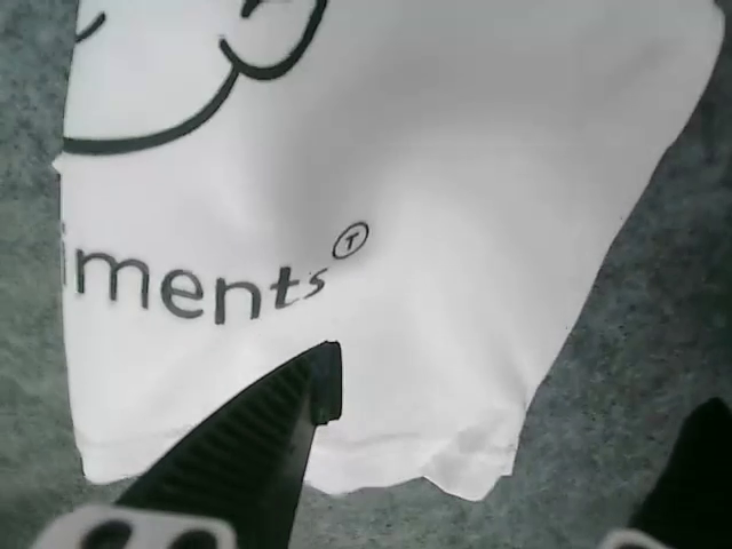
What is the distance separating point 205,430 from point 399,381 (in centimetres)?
9.3

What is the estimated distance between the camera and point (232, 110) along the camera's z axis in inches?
5.75

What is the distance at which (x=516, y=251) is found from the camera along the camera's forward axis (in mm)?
165

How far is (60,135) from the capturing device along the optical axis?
148mm

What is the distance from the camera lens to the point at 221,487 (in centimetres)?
9.3

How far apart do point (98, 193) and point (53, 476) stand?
5.15 inches

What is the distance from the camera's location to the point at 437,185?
15.7 cm

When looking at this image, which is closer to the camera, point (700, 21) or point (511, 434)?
point (700, 21)

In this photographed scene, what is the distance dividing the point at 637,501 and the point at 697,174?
5.46 inches

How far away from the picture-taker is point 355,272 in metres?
0.169

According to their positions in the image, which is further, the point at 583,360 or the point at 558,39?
the point at 583,360

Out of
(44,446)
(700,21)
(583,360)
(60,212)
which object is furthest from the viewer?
(44,446)

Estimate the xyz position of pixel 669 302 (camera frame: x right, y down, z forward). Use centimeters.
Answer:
(9.7, 0.9, 17.1)

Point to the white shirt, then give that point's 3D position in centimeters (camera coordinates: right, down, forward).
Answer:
[344, 172], at (-1.0, -3.1, 15.5)

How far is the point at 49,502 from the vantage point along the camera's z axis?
0.720 feet

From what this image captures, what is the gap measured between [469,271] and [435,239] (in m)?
0.016

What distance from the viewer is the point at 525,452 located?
204 millimetres

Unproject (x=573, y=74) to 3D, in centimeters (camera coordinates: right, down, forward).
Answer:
(5.3, -5.4, 14.0)
